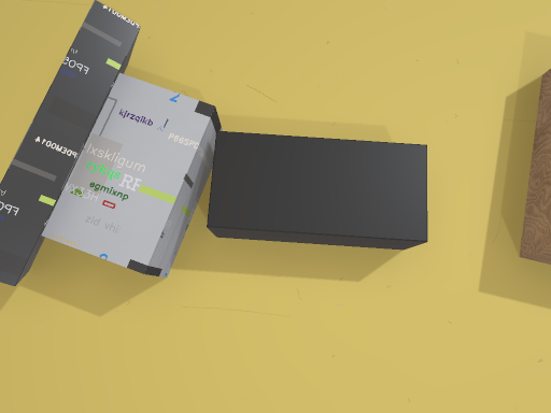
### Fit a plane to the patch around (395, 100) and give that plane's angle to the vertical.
About 90 deg

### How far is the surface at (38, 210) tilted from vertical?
About 64 deg

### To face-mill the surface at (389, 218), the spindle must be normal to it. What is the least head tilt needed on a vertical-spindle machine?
About 0 deg

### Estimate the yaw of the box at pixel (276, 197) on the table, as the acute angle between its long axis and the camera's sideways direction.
About 4 deg

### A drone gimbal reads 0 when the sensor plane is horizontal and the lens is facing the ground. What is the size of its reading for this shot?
About 12 deg

